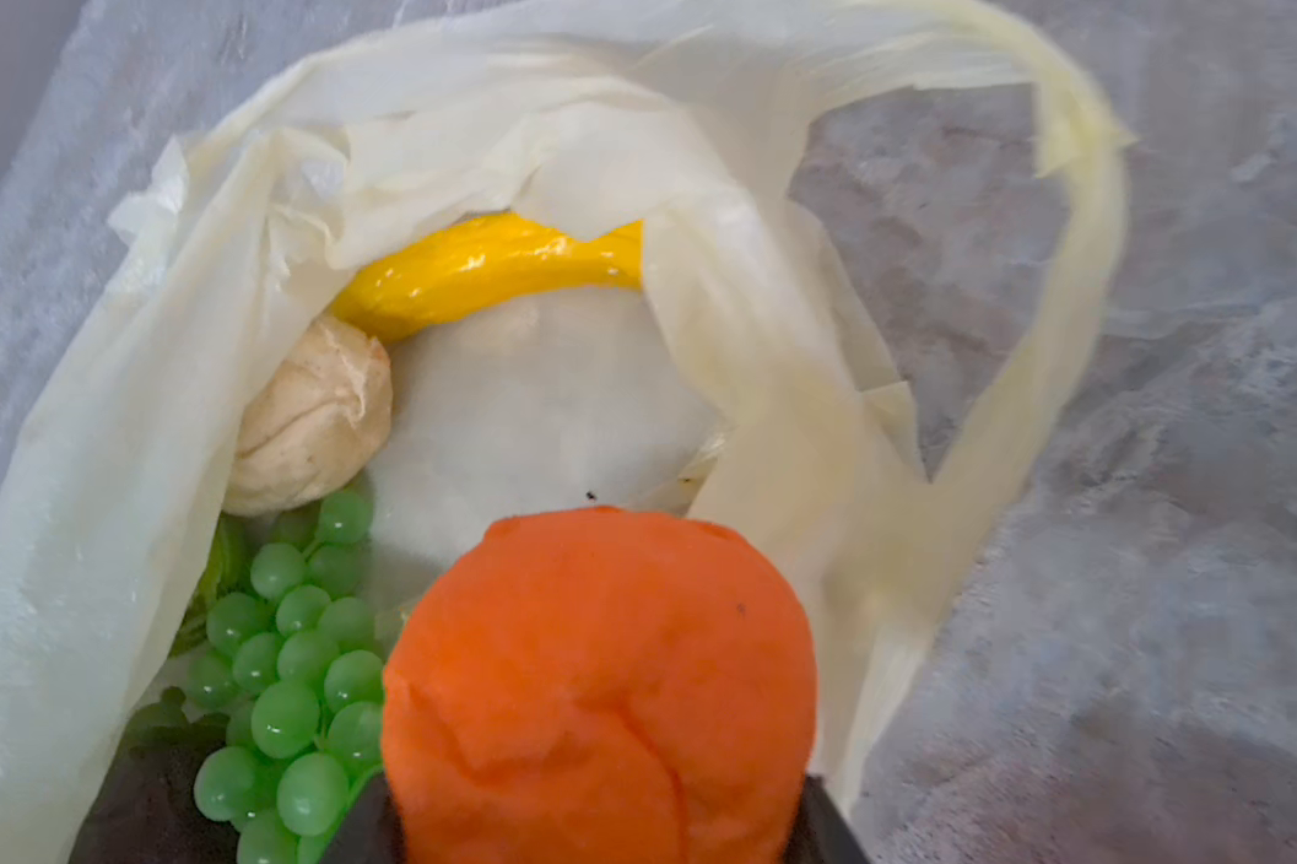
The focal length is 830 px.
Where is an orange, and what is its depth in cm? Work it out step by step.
Pixel: (595, 658)
Edges: (385, 770), (803, 770)
Span in the image = 803 - 385 = 418 px
Actual span ≈ 4.0 cm
Depth = focal length × actual span / span in the image = 830 × 4.0 / 418 = 7.9 cm
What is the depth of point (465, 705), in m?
0.078
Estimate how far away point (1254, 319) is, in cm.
22.7
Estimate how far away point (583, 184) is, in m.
0.210
